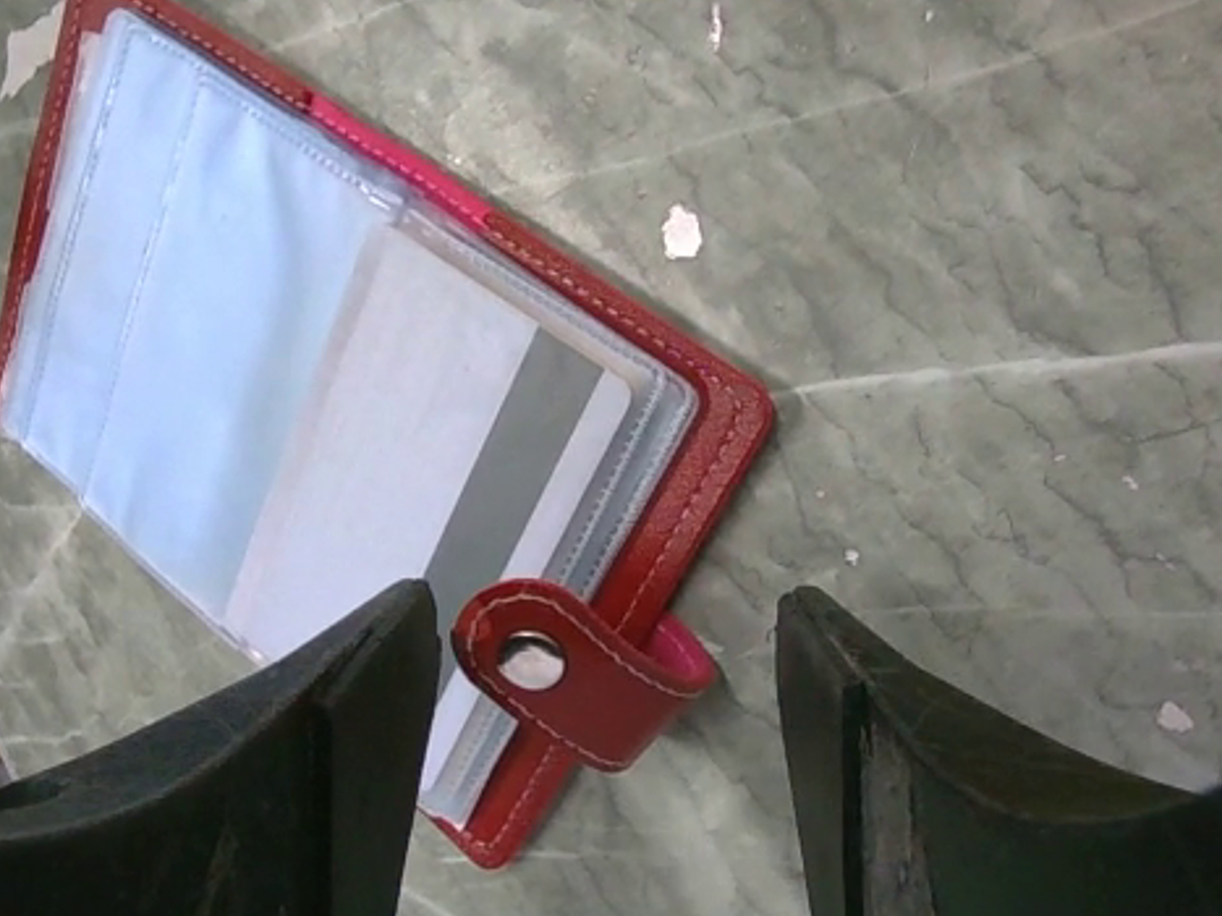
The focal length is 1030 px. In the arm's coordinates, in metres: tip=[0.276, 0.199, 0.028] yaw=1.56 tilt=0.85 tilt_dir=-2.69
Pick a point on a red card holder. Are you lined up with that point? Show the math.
Red card holder: at (629, 668)
Where the gripper would land if lowered vertically: (623, 592)
Error right in the picture ≈ 0.004 m
Error up in the picture ≈ -0.010 m
Picture right, in the arm's axes = (cos(yaw), sin(yaw)) = (cos(1.56), sin(1.56)) = (0.011, 1.000)
Picture up, in the arm's axes = (-sin(yaw), cos(yaw)) = (-1.000, 0.011)
Move = error right × picture right + error up × picture up = 0.004 × (0.011, 1.000) + (-0.010) × (-1.000, 0.011) = (0.010, 0.004) m
New position = tip + move = (0.276, 0.199) + (0.010, 0.004) = (0.286, 0.203) m
Length of the move = √(0.010² + 0.004²) = 0.011 m
Lined up (within 0.02 m)? 0.011 < 0.02, so yes
